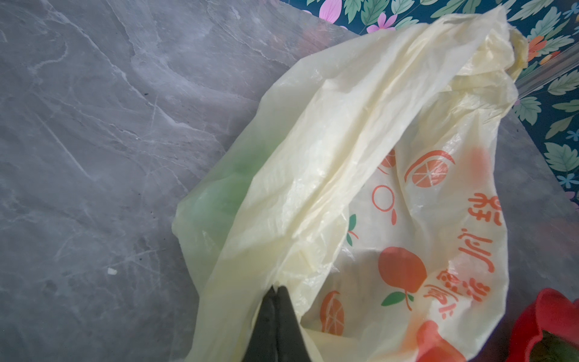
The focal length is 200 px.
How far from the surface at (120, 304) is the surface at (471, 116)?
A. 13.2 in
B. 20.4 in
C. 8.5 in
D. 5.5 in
A
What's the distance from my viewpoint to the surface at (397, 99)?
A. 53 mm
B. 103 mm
B
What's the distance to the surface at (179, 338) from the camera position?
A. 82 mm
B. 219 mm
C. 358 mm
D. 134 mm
D
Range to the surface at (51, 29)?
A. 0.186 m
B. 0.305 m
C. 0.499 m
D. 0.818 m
A
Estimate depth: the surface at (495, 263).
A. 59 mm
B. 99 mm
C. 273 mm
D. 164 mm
D
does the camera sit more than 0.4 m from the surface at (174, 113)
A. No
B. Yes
A
